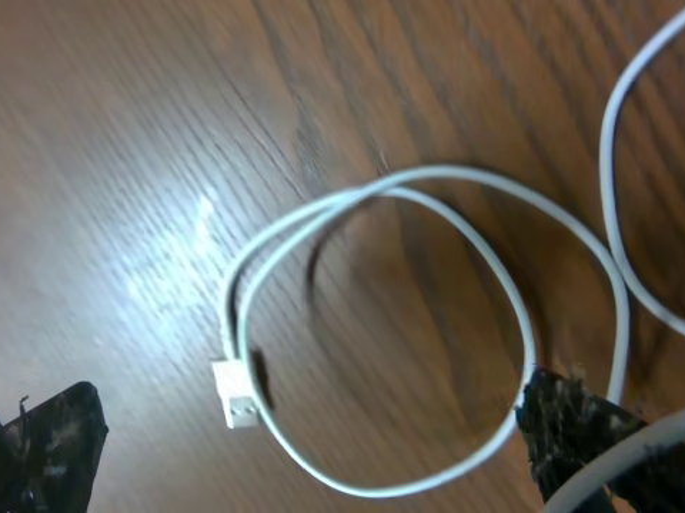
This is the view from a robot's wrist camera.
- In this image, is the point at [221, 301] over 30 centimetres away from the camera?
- No
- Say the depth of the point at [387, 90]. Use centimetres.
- That's 13.9 centimetres.
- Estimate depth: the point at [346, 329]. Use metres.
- About 0.158 metres.
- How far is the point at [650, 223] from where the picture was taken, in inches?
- That's 5.3 inches.
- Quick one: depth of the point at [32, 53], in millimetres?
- I'd say 155 millimetres.
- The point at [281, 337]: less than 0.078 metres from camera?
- No
